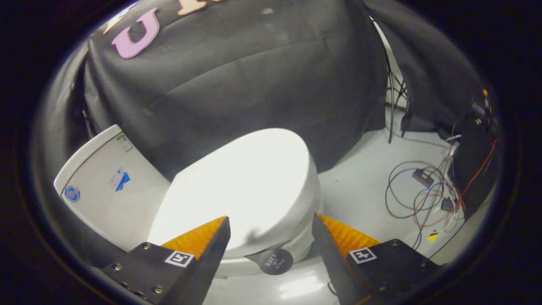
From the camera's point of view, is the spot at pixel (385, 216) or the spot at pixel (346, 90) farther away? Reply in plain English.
Farther: the spot at pixel (346, 90)
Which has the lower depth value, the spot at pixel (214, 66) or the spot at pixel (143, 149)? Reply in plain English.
The spot at pixel (214, 66) is closer.
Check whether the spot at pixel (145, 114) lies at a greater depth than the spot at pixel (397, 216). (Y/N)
Y
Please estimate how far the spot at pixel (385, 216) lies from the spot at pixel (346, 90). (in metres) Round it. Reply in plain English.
Close to 0.58 m.
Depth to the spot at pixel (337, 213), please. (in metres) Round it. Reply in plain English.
Looks like 0.51 m.
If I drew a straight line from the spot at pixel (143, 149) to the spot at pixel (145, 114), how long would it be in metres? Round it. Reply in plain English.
Looks like 0.23 m.
